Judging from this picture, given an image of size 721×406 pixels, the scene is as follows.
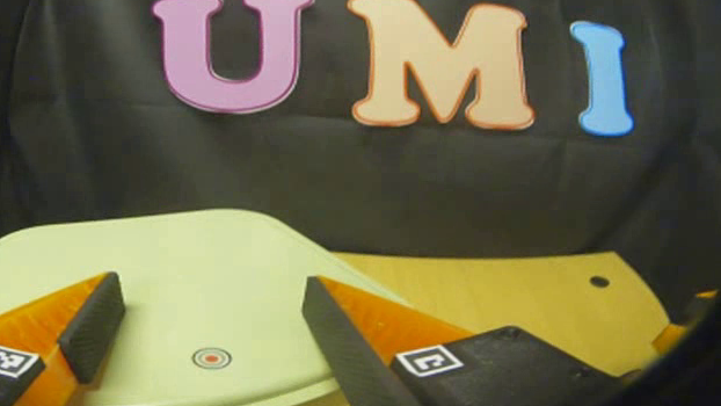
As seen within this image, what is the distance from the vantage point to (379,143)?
682 millimetres

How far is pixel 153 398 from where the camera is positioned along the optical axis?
0.099 m

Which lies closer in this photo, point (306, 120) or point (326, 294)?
point (326, 294)

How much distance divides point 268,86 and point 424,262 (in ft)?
1.824

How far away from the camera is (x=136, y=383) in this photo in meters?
0.102

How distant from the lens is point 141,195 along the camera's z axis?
0.723m

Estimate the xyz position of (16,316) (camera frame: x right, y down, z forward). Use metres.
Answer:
(-0.104, 0.051, 0.076)

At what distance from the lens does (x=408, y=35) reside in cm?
59.5

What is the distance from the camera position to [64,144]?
24.64 inches

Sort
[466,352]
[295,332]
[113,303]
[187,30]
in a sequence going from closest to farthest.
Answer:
[466,352] → [113,303] → [295,332] → [187,30]

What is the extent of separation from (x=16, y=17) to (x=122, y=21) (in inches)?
12.03

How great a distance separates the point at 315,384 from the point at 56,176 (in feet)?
2.873

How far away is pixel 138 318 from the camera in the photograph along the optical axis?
0.450ft

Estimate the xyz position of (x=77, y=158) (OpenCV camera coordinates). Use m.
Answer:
(-0.649, -0.103, 0.657)

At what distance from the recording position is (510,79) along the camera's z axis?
2.092 feet

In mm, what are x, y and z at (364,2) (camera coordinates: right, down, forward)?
(37, -392, 569)

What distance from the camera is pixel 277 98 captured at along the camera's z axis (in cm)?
63.1

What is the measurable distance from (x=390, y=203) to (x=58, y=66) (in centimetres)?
81.7

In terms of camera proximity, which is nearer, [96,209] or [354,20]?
[354,20]

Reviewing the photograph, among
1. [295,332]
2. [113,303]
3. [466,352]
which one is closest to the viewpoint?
[466,352]

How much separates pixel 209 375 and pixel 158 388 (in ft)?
0.067

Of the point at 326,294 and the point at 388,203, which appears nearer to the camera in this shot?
the point at 326,294

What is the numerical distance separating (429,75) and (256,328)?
594 millimetres
